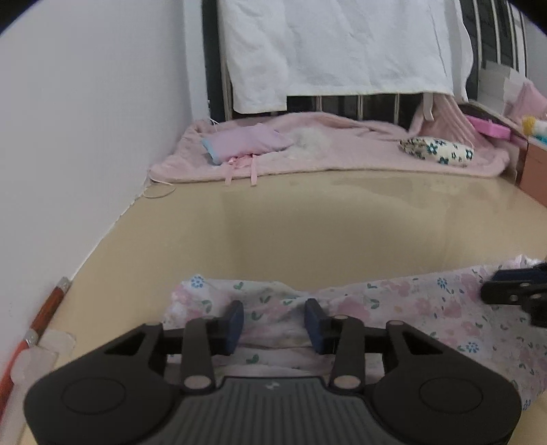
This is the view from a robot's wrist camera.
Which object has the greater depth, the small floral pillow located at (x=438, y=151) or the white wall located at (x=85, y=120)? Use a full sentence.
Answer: Comparing the white wall located at (x=85, y=120) and the small floral pillow located at (x=438, y=151), the more distant object is the small floral pillow.
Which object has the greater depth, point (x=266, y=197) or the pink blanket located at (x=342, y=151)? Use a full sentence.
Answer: Comparing the pink blanket located at (x=342, y=151) and point (x=266, y=197), the more distant object is the pink blanket located at (x=342, y=151).
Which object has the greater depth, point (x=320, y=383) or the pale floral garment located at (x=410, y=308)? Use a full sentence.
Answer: Comparing the pale floral garment located at (x=410, y=308) and point (x=320, y=383), the more distant object is the pale floral garment located at (x=410, y=308).
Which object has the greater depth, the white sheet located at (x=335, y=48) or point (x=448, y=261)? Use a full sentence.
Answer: Comparing point (x=448, y=261) and the white sheet located at (x=335, y=48), the more distant object is the white sheet located at (x=335, y=48).
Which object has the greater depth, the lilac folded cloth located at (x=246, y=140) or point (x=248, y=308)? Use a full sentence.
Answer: Comparing point (x=248, y=308) and the lilac folded cloth located at (x=246, y=140), the more distant object is the lilac folded cloth located at (x=246, y=140).
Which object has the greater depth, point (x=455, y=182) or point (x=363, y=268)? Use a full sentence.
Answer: Comparing point (x=363, y=268) and point (x=455, y=182), the more distant object is point (x=455, y=182).
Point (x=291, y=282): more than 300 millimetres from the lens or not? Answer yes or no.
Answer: no
